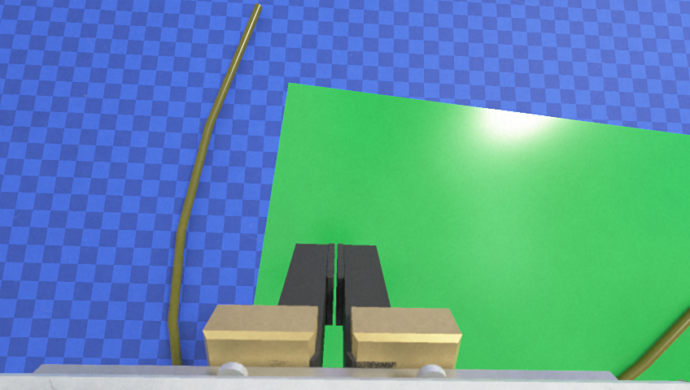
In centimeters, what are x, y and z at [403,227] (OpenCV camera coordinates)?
(3.3, 1.8, 16.5)

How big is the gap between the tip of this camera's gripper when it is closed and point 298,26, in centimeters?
15.3

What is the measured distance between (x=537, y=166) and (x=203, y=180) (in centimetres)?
19.4

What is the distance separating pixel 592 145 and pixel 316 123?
0.544 ft

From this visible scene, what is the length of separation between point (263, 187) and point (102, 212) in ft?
0.29

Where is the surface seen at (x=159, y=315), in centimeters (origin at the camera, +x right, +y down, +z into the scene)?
(-9.8, 6.4, 15.4)

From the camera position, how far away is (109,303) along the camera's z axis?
0.15 metres

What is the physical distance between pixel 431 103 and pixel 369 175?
0.192 feet

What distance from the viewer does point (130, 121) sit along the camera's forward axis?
168mm

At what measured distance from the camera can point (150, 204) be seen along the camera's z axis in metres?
0.16

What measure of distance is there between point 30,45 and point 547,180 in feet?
1.03

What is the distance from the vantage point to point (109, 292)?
15.5 centimetres

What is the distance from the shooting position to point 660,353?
15.6cm

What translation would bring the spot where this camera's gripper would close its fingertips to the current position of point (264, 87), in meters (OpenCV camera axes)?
(-0.045, -0.088, 0.073)

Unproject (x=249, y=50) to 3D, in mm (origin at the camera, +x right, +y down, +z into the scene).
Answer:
(-58, -87, 177)

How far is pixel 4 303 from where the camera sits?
15.3 cm

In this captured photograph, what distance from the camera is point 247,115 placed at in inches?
6.73

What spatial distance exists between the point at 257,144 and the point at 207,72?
0.05 meters

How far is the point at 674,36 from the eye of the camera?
0.19m

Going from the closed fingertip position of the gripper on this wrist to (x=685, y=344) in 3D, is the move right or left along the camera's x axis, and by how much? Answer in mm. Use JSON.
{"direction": "right", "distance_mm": 191}

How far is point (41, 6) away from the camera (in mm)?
176
